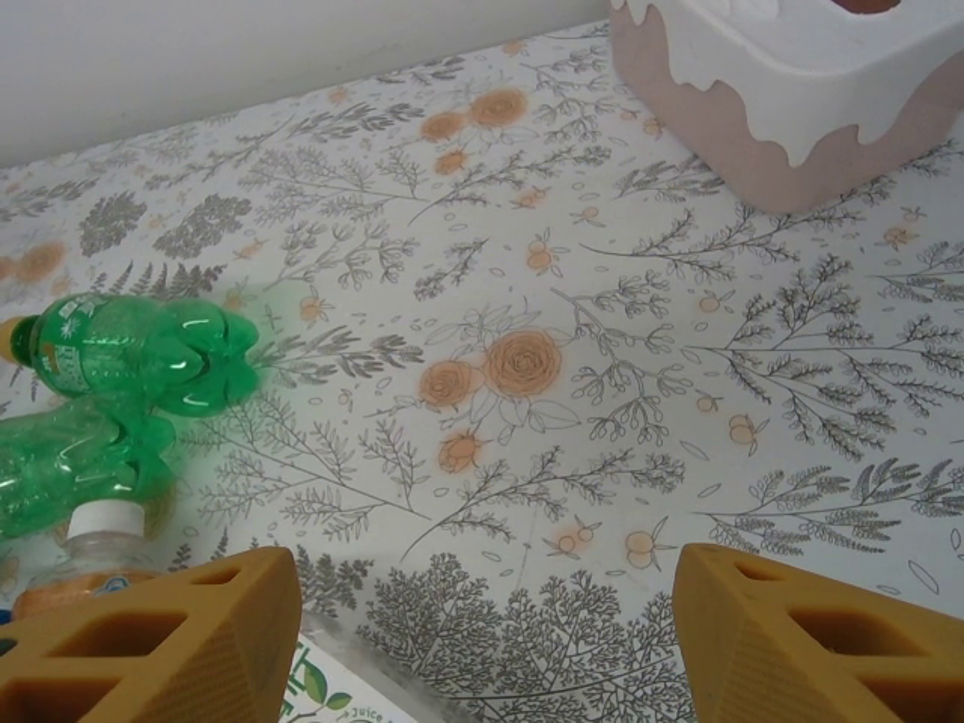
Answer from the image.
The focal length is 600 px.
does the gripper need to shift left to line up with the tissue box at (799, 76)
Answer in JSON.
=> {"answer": false}
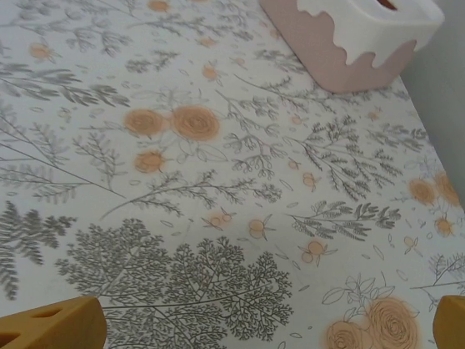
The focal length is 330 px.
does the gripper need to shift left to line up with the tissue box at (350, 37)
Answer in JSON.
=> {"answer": false}
